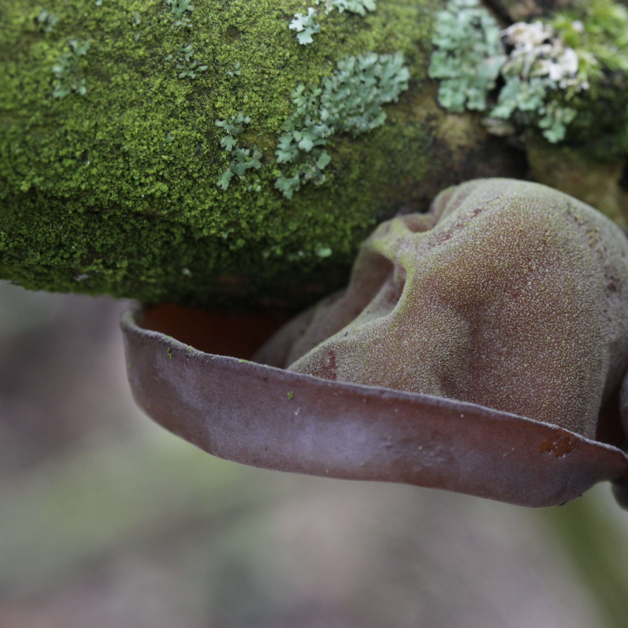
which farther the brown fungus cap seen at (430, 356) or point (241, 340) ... point (241, 340)
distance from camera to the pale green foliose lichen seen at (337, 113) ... 0.073 meters
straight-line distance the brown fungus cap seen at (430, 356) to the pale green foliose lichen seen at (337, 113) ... 0.023 meters
